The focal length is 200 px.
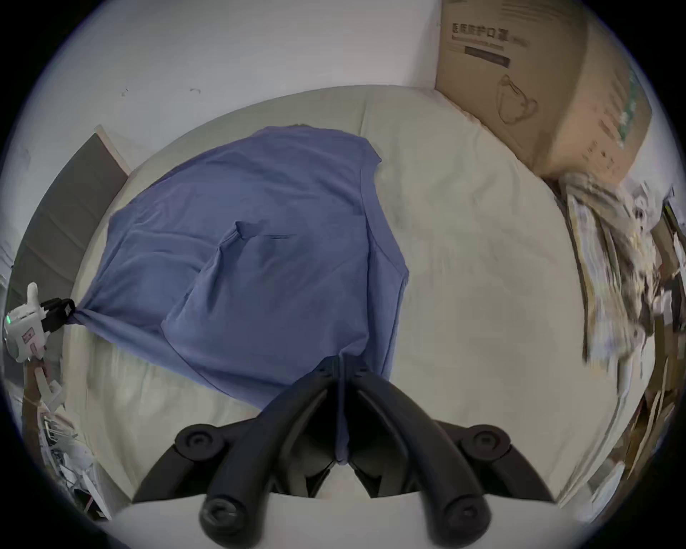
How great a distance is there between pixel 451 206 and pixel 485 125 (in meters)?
0.419

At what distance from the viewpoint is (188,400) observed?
0.469 ft

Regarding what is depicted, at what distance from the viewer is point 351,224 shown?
21.1cm

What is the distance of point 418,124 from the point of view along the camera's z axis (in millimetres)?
330

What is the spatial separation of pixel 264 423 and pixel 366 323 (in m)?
0.118

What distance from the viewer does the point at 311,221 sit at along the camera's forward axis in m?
0.217

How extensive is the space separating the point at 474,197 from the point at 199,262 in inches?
14.35

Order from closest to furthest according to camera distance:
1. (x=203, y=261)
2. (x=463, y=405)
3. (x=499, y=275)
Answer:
1. (x=463, y=405)
2. (x=499, y=275)
3. (x=203, y=261)

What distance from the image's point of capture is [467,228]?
204 mm

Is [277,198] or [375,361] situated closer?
[375,361]

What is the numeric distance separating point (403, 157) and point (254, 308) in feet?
0.954

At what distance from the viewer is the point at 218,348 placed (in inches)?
6.32

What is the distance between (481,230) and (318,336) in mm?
216

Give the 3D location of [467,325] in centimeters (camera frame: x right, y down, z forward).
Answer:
(11.3, 4.6, 15.9)

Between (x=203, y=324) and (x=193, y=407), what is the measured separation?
0.090 metres

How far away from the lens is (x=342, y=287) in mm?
177

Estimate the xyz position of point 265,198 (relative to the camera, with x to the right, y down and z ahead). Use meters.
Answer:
(-0.100, -0.099, 0.240)

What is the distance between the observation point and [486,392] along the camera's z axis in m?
0.129

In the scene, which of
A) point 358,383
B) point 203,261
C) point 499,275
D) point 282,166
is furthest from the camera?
point 282,166

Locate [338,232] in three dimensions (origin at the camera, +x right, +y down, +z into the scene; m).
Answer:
(-0.005, -0.044, 0.208)

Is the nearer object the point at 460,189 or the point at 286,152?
the point at 460,189

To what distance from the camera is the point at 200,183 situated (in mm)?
277
